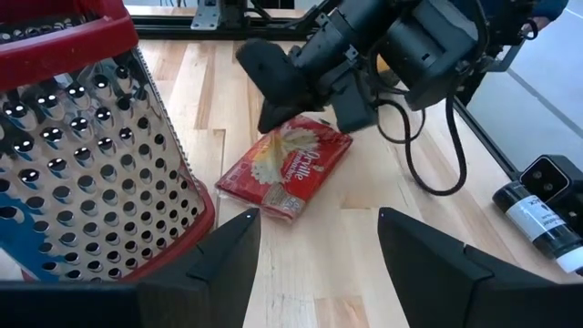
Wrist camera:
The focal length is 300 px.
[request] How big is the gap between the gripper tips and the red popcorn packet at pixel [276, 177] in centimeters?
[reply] 21.9
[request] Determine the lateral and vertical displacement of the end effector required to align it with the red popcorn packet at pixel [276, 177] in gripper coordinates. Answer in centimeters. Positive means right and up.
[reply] -3.0, -6.7
